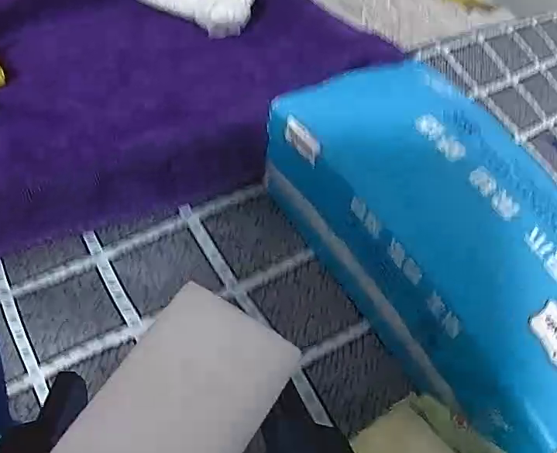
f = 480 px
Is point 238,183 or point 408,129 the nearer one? point 408,129
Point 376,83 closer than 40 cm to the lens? yes
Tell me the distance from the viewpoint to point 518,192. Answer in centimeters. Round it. 16 cm
